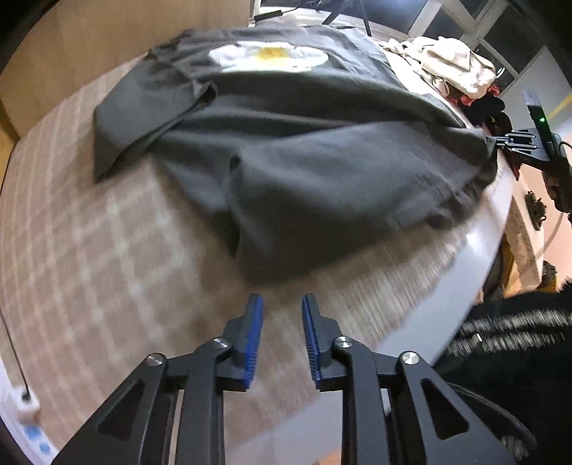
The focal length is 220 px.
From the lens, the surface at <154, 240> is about 15.0 centimetres away.
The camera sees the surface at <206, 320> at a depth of 14.1 centimetres.
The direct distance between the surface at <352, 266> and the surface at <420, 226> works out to 10.2 centimetres.
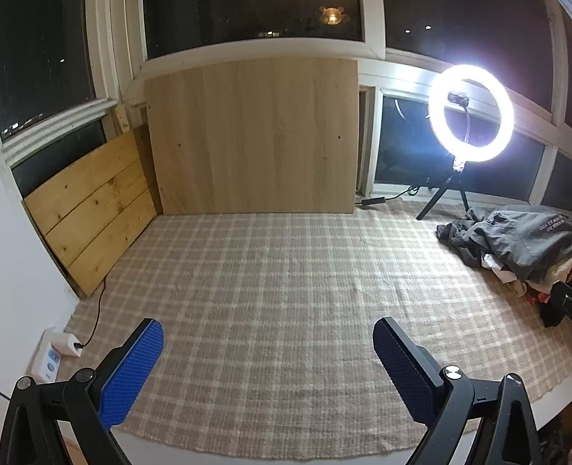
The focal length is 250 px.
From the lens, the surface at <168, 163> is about 59.8 centimetres away.
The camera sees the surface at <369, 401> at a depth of 28.0 centimetres.
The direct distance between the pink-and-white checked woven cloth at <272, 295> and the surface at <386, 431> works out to 30.0 centimetres.
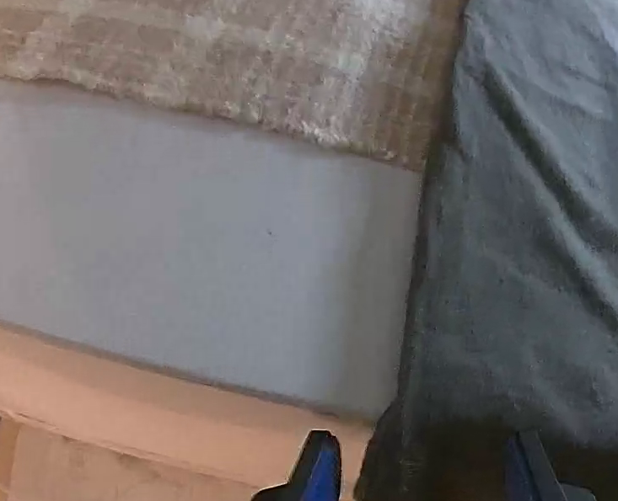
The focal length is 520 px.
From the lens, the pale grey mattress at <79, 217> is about 14.0 centimetres away.
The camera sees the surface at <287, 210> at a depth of 15.4 centimetres.
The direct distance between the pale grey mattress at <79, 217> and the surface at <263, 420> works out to 7.8 centimetres.
